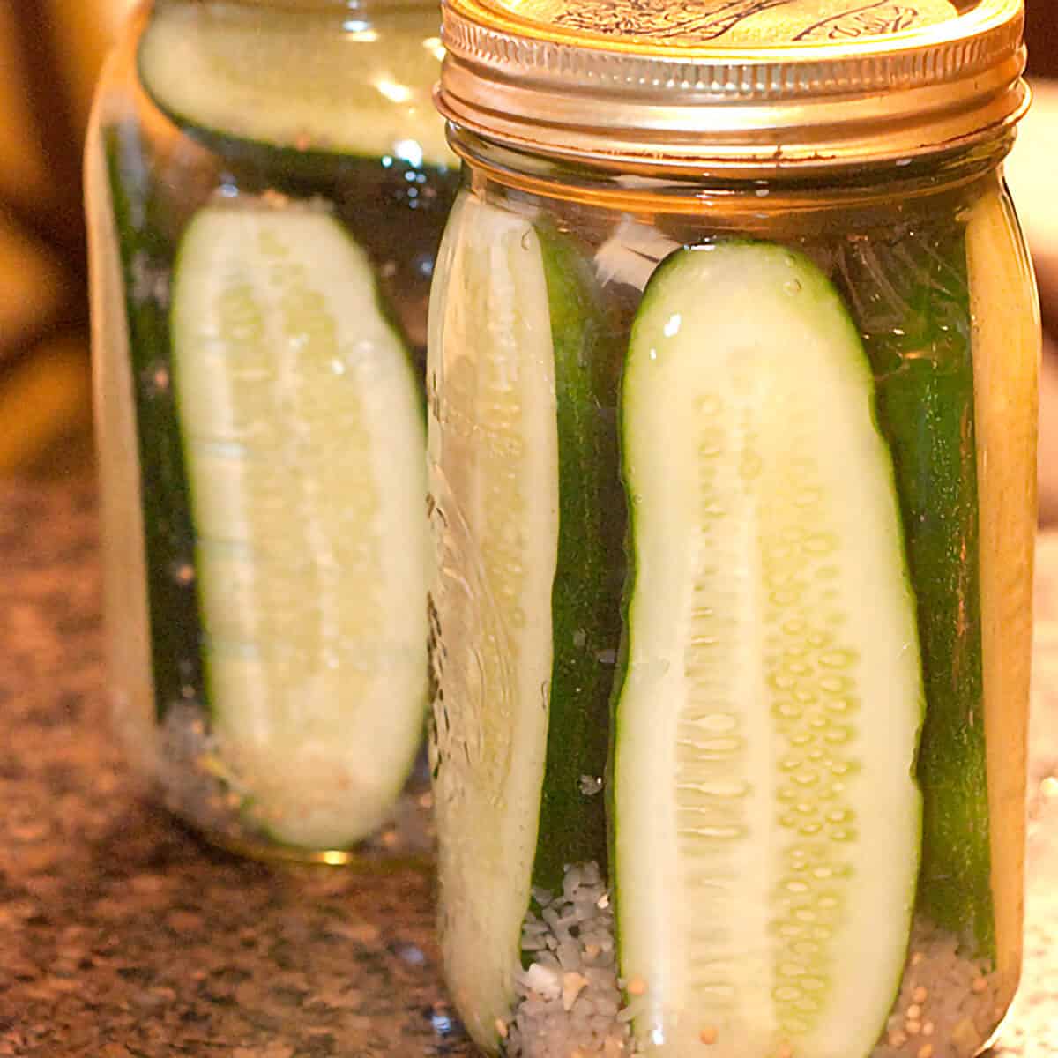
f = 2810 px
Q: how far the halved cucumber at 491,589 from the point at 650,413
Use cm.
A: 4.5 cm
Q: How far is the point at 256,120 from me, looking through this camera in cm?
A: 47.7 cm
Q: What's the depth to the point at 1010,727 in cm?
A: 43.1 cm
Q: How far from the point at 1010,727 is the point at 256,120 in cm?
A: 16.3 cm
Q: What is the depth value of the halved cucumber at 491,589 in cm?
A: 42.2 cm
